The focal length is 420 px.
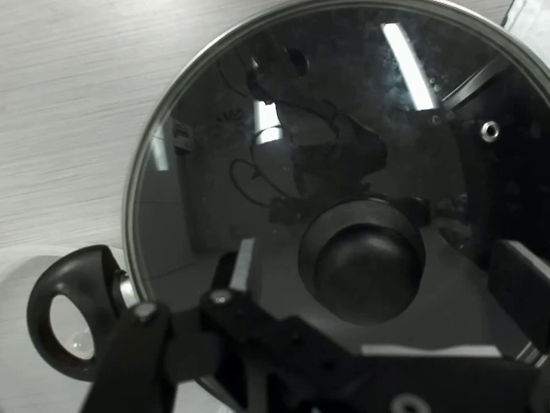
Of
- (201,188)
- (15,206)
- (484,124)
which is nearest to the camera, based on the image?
(484,124)

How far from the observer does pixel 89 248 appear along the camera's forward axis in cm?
25.0

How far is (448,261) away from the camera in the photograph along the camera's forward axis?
207mm

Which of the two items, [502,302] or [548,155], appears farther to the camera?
[548,155]

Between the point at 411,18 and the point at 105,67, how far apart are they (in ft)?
0.747

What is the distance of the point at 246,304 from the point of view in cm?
11.4

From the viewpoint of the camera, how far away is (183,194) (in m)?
0.222

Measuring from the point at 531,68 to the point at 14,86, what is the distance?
343 millimetres

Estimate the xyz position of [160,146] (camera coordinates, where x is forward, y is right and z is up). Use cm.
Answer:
(21.9, -5.9, 3.1)

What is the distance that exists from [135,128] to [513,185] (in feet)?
0.853

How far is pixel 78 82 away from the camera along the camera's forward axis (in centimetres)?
32.1

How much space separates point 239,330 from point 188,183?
12.8cm

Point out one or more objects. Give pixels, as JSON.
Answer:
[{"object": "lid", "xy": [271, 195]}]

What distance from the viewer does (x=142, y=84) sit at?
318mm

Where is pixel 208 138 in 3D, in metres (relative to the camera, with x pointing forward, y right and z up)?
(0.212, -0.033, 0.034)

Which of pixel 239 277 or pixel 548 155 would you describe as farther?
pixel 548 155

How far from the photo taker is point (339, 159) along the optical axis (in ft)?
0.650

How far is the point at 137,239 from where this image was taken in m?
0.234
